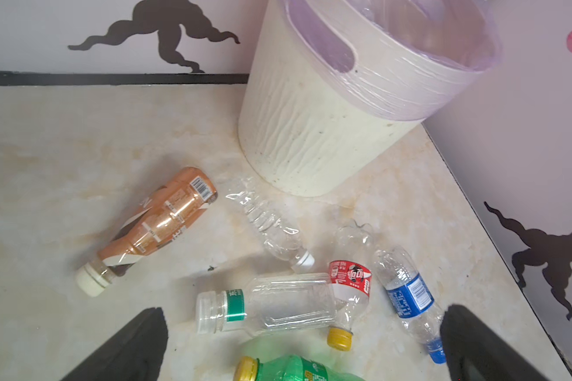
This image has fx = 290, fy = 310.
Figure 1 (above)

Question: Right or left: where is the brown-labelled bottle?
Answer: Left.

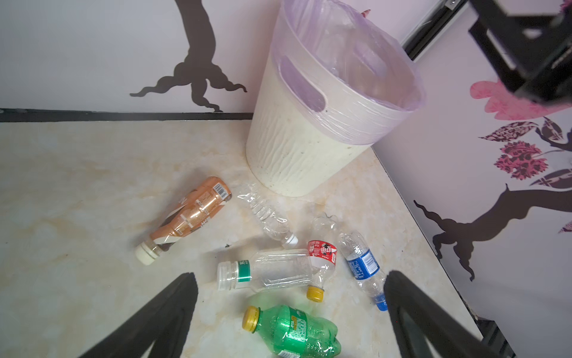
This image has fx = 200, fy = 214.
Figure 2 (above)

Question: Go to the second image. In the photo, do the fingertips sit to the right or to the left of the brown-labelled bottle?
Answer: Right.

